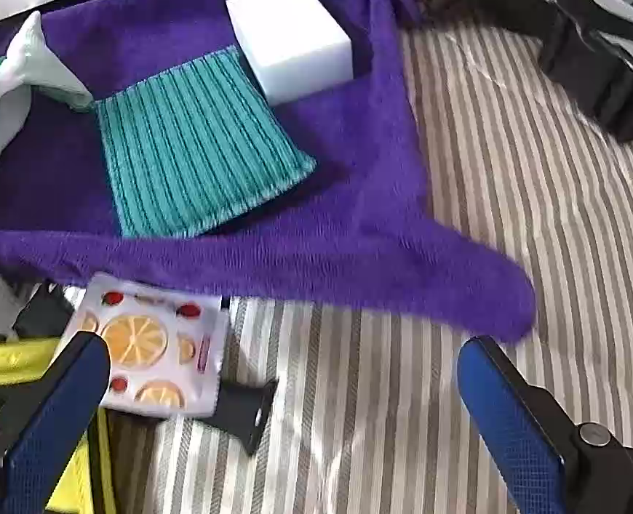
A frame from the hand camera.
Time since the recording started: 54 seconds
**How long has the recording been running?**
The recording has been running for 54 seconds.

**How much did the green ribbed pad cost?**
The photo can't tell me what the green pad cost.

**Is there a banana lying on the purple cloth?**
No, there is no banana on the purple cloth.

**What's the depth of the fruit-print pouch at (148,344) in this frame?**
~6.3 in

**Camera-to-grey-and-white striped bed sheet at (603,337) range?**
~6.4 in

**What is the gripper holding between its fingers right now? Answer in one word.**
Nothing

**How far is point (536,181) from me, looking through this camera?**
~8.0 in

